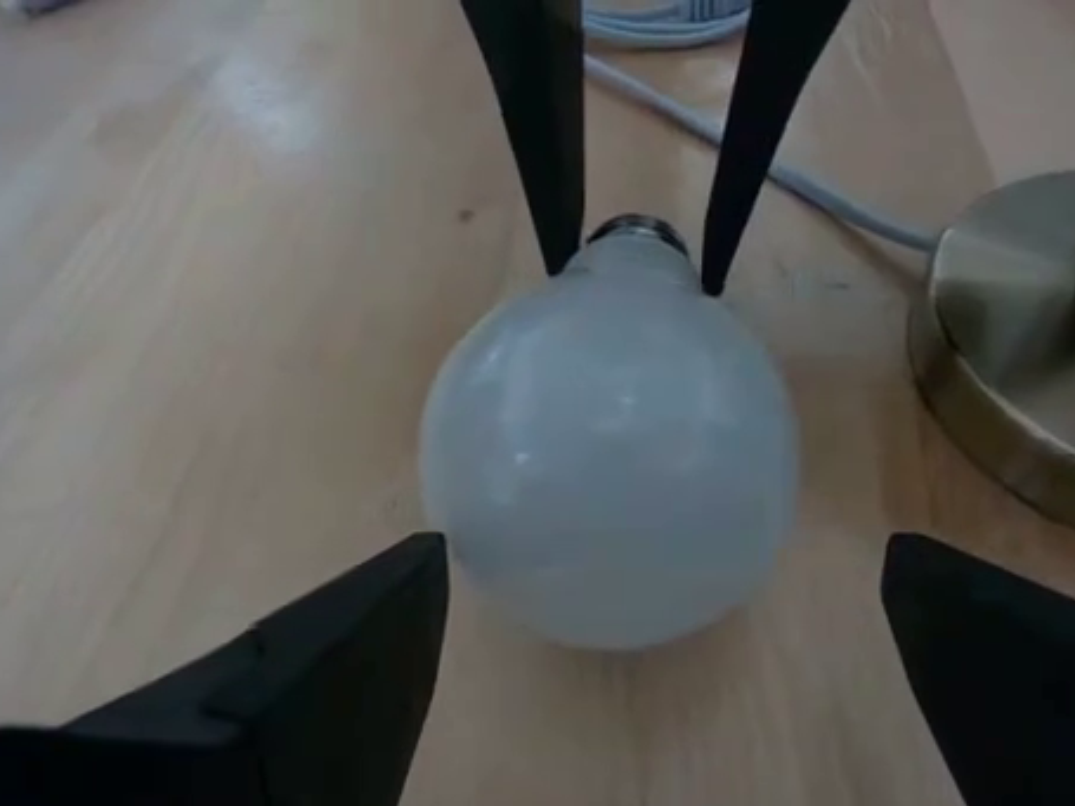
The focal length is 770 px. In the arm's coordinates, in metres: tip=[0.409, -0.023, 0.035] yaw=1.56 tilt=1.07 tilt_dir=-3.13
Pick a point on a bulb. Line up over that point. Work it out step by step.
Bulb: at (613, 440)
Where the gripper would land: (664, 566)
Gap right in the image: about -0.006 m
Gap up in the image: about 0.006 m
Image right, in the arm's axes = (cos(yaw), sin(yaw)) = (cos(1.56), sin(1.56)) = (0.011, 1.000)
Image up, in the arm's axes = (-sin(yaw), cos(yaw)) = (-1.000, 0.011)
Move = gap right * image right + gap up * image up = -0.006 * (0.011, 1.000) + 0.006 * (-1.000, 0.011) = (-0.006, -0.006) m
New position = tip + move = (0.409, -0.023) + (-0.006, -0.006) = (0.403, -0.029) m
Length of the move = sqrt((-0.006)^2 + (-0.006)^2) = 0.008 m
Lined up before moving (within 0.02 m)? 0.008 < 0.02, so yes
